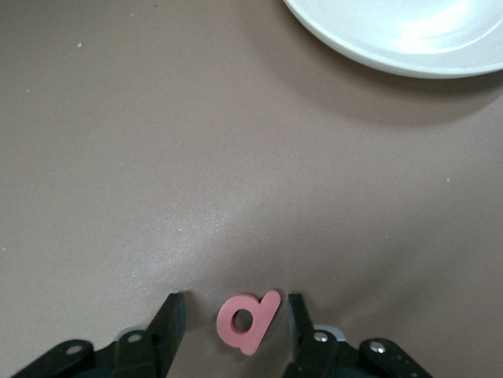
Operator: the move, not forward, that aims the claw at the white plate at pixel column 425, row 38?
Robot: 117 millimeters right, 155 millimeters up
Operator: Approach-axis distance from fingertips to the white plate, please.
Robot: About 38 millimeters
